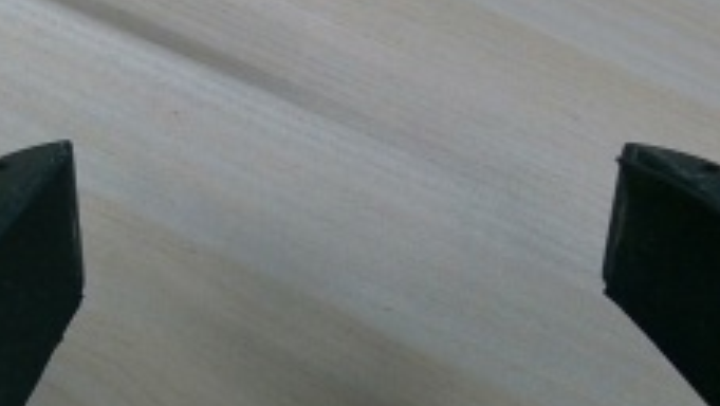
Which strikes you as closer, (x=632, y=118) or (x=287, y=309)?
(x=287, y=309)

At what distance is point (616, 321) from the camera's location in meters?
0.150

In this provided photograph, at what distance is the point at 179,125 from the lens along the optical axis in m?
0.145

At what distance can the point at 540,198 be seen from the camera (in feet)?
0.510

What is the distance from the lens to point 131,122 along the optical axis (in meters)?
0.143

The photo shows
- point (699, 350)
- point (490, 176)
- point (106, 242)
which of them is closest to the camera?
point (699, 350)

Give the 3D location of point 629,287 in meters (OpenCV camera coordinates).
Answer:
(0.036, 0.011, 0.100)

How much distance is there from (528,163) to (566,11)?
4.3 centimetres

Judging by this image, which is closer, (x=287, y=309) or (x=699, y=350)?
(x=699, y=350)

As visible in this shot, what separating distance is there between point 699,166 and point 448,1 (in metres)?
0.090

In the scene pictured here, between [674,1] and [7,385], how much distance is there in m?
0.173

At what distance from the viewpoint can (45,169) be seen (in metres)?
0.082

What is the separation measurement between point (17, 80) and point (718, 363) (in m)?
0.135

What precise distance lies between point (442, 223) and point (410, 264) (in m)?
0.012

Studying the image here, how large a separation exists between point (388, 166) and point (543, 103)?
0.134ft

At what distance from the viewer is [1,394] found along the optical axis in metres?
0.073

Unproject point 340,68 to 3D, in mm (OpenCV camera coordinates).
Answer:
(-5, -31, 156)

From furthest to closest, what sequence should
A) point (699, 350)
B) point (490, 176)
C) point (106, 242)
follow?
point (490, 176) → point (106, 242) → point (699, 350)

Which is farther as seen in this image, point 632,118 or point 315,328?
point 632,118

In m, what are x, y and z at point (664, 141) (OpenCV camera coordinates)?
(0.069, -0.015, 0.166)

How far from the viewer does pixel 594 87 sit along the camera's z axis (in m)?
0.167

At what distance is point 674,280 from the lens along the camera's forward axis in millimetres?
91

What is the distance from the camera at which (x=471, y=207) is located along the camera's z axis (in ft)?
0.498
